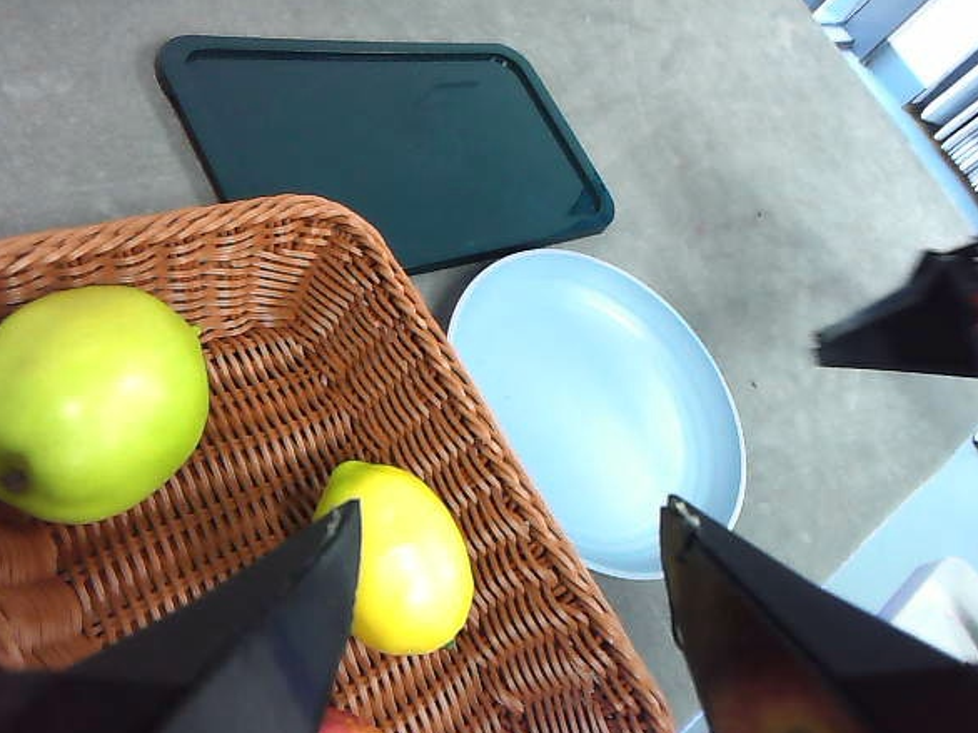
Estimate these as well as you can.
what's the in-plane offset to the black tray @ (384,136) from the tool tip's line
left by 7.9 cm; up by 4.3 cm
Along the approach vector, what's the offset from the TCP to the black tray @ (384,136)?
37.4 cm
